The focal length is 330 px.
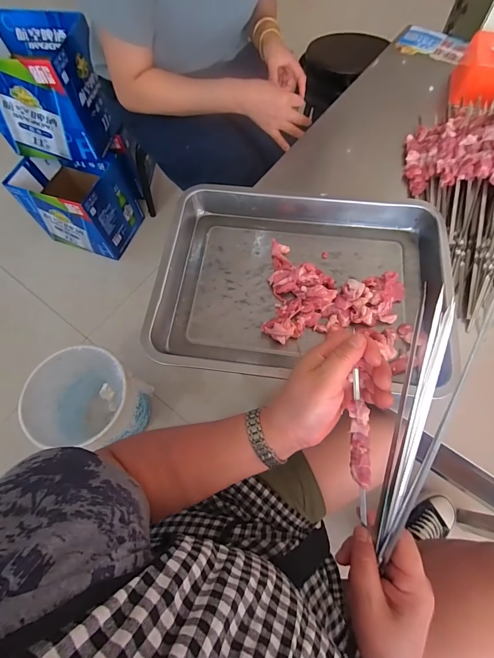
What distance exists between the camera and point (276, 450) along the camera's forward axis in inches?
11.97

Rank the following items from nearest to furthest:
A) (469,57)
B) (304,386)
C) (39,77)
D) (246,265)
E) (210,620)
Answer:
(210,620)
(304,386)
(246,265)
(469,57)
(39,77)

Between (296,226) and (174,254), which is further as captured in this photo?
(296,226)

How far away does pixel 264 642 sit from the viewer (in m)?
0.201

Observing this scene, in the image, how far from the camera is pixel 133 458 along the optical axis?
32.0 centimetres

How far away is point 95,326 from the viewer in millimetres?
1112

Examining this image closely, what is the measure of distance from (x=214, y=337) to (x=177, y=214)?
193 millimetres

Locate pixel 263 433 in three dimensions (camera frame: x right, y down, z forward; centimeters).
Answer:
(1.5, 9.6, 30.0)

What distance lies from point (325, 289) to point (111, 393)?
28.41 inches

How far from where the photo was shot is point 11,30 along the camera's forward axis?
87.1 cm

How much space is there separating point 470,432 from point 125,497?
0.420m

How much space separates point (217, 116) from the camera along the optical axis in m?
0.689

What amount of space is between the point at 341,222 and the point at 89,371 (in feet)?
2.489

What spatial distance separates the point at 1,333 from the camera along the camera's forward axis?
3.728 ft

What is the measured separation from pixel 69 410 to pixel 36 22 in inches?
40.17

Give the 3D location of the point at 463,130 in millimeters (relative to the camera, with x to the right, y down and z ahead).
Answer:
(338, -310, 512)

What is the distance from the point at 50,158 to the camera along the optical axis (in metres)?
1.077

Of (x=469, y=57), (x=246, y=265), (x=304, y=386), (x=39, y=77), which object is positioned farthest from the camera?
(x=39, y=77)

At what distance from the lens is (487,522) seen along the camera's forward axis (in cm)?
76.4

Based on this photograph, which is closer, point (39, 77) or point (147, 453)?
point (147, 453)

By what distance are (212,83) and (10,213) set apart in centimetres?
93.7

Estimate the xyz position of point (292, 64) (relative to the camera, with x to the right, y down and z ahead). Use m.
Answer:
(0.098, -0.565, 0.701)

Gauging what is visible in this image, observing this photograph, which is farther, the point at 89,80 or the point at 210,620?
the point at 89,80
